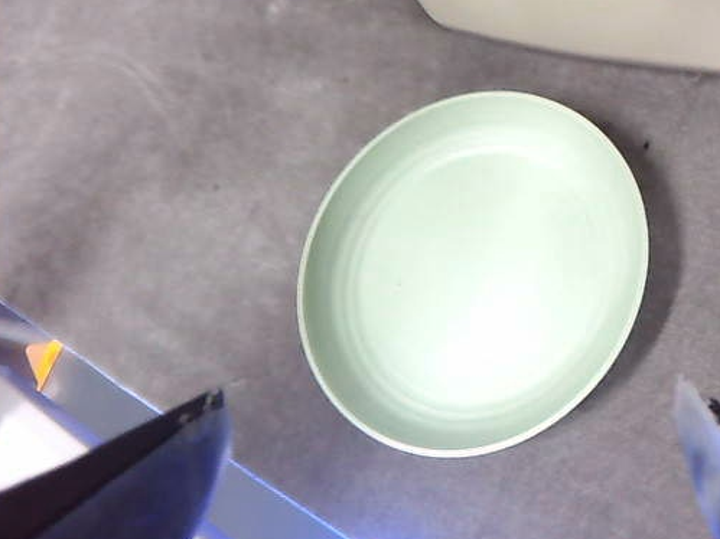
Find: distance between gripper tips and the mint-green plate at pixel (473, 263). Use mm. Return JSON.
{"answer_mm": 224}
